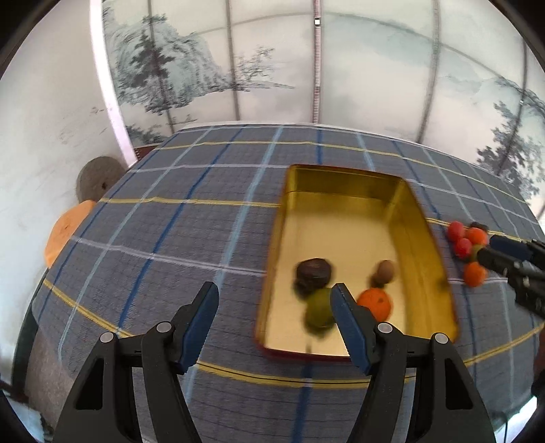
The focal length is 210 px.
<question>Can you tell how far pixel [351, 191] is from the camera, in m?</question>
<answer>Approximately 0.290 m.</answer>
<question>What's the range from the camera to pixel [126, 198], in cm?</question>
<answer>Looks like 33.1 cm.</answer>
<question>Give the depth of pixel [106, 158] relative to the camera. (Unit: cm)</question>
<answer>I'd say 110.1 cm.</answer>
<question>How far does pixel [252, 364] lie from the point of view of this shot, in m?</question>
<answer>Its depth is about 0.155 m.</answer>
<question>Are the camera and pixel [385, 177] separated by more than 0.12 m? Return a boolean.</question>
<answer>true</answer>
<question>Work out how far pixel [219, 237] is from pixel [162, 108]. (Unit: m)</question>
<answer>Roughly 1.303 m.</answer>
